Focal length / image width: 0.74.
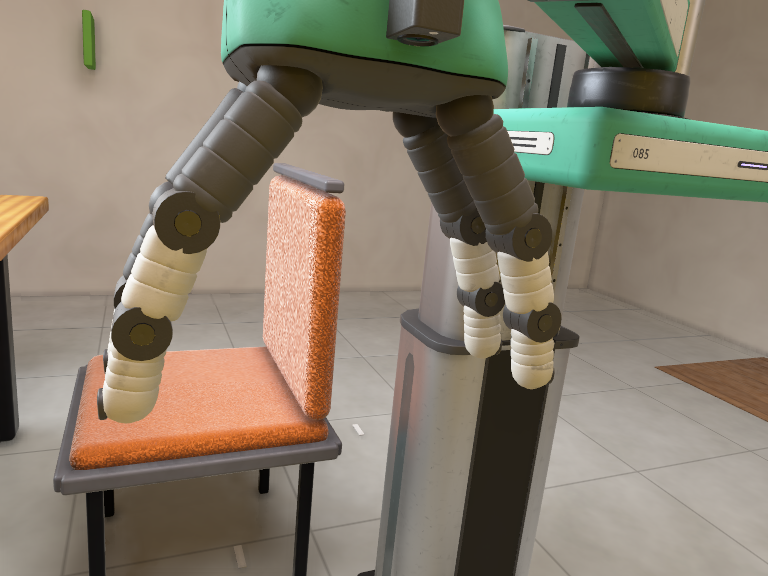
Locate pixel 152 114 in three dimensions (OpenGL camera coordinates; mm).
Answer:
(-1331, 998, -3305)

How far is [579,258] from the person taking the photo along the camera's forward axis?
15.760 feet

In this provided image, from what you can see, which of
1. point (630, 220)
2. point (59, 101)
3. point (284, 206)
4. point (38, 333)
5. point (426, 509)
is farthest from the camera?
point (630, 220)

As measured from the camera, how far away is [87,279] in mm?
3403

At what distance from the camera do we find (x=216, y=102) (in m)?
3.418

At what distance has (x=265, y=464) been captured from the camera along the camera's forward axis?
3.809ft

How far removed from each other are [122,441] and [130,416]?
104.0cm

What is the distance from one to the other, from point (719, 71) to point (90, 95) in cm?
388.8

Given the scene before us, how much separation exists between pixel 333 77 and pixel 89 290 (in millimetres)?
3693

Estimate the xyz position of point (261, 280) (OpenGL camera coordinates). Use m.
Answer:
(-0.812, 0.050, -3.810)

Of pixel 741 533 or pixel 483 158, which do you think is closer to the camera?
pixel 483 158

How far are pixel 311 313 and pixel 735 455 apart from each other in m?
1.951

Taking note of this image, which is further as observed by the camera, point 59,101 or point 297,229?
point 59,101

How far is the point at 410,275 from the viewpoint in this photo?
423.0cm

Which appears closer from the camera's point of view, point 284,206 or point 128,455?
point 128,455

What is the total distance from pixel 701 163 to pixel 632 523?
142.6 centimetres

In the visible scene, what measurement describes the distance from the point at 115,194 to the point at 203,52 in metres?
0.968

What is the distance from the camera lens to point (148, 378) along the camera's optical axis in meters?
0.167

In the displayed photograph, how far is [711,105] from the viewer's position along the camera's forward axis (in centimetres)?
383.5

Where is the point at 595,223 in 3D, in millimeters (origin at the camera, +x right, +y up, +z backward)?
(1755, 535, -4770)

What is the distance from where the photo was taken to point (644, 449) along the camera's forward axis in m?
2.213

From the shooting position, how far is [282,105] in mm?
162

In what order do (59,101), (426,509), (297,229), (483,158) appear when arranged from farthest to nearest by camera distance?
(59,101) > (297,229) > (426,509) > (483,158)
